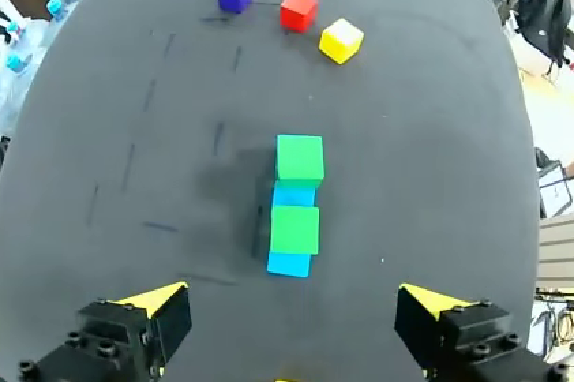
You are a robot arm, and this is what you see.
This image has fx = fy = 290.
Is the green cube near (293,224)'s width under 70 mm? Yep
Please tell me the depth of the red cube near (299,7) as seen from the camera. Depth: 257 mm.
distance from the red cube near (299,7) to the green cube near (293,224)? Best guess: 222 mm.
